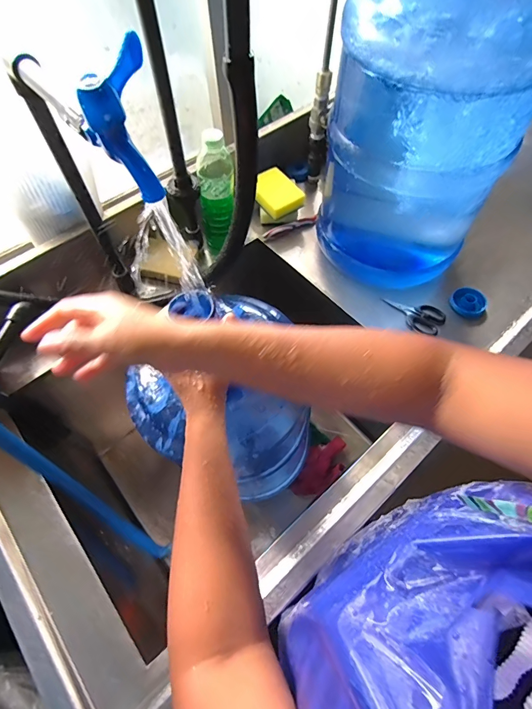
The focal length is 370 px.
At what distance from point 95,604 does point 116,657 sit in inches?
2.38

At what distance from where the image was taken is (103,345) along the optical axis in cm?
29.0

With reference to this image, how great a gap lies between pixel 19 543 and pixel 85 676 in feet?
0.567

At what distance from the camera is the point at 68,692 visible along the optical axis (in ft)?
1.308

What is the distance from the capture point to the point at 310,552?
46.6cm

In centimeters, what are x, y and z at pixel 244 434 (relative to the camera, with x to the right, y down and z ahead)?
(-4.2, 15.5, 71.9)

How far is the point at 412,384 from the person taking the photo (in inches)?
11.60

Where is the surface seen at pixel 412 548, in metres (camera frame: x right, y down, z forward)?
(0.085, 0.113, 0.215)

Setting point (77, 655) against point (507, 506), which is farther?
point (77, 655)

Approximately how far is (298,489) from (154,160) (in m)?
0.746

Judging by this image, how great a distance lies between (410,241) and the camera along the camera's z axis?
66.3 cm

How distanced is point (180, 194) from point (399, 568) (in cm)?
56.5

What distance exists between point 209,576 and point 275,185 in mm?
640

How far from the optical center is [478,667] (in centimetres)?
15.8

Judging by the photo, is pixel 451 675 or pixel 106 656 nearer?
pixel 451 675

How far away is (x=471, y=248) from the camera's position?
705mm

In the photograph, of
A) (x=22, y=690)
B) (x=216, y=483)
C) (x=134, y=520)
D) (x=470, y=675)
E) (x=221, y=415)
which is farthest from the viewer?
(x=134, y=520)

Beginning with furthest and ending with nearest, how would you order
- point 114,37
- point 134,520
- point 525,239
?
point 134,520, point 525,239, point 114,37

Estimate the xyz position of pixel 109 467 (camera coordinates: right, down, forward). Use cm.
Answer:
(-35.6, 25.8, 84.8)

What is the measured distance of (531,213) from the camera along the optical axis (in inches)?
30.41

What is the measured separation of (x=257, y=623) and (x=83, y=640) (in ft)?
0.842

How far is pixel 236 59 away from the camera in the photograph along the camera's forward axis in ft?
0.992

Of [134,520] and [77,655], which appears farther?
[134,520]
